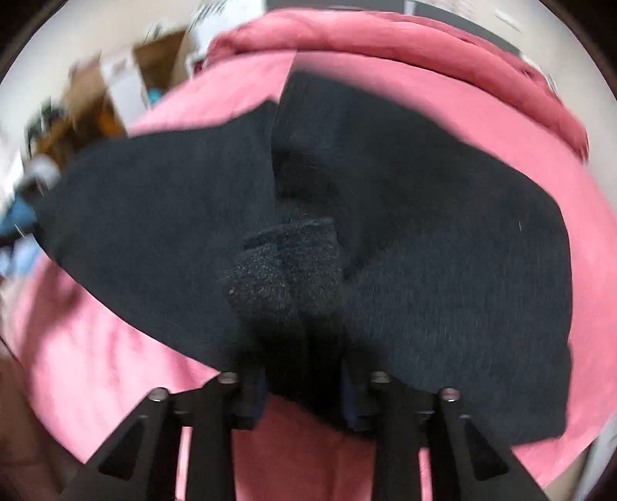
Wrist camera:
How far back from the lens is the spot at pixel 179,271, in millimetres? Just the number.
155
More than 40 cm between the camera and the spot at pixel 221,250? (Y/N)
N.
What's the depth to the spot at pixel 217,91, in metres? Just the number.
0.36
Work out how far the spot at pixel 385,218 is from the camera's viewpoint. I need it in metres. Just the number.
0.15
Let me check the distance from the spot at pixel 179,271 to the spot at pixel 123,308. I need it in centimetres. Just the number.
5
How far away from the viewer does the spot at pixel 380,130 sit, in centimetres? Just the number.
19
